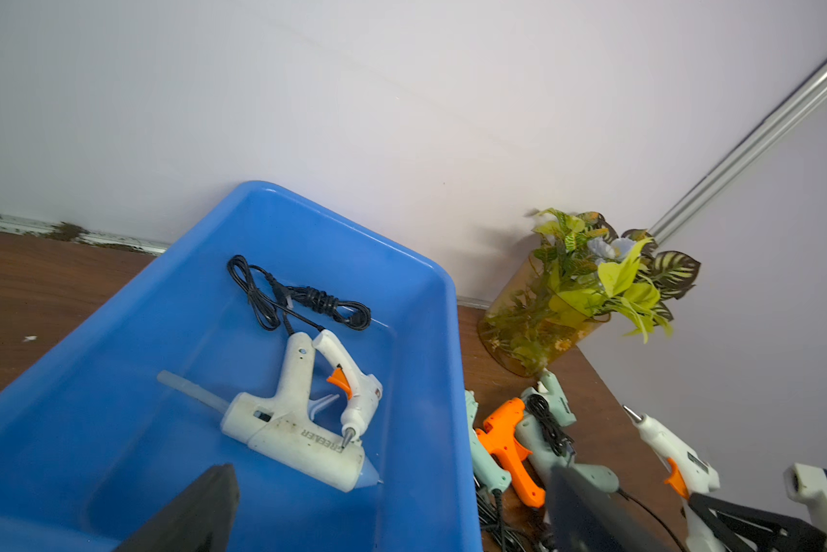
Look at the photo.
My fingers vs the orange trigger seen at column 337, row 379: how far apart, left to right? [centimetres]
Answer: About 5 cm left.
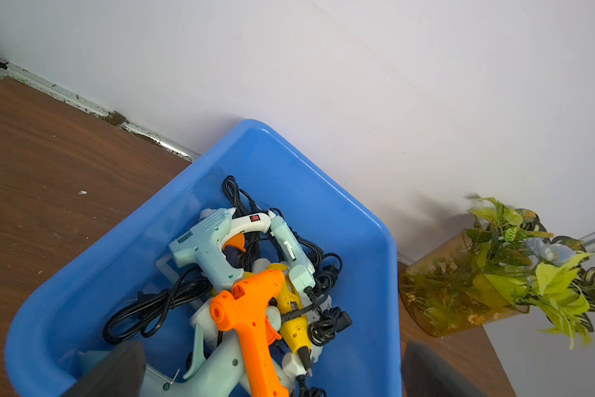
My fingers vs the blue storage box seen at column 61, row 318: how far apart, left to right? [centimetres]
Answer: About 14 cm left.
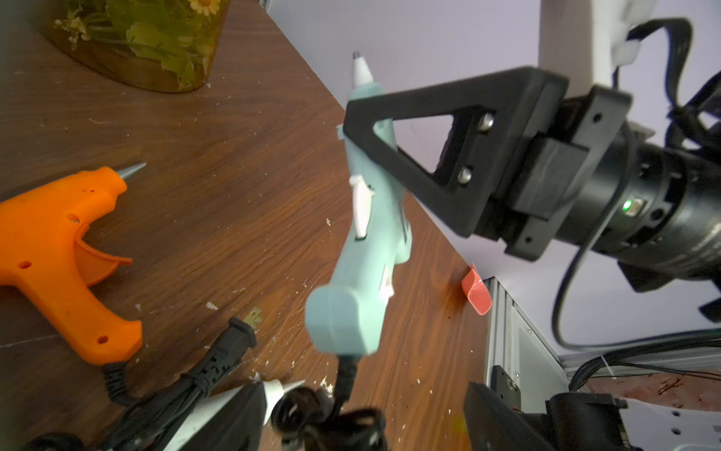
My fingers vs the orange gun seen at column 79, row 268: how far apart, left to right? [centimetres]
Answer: About 17 cm left.
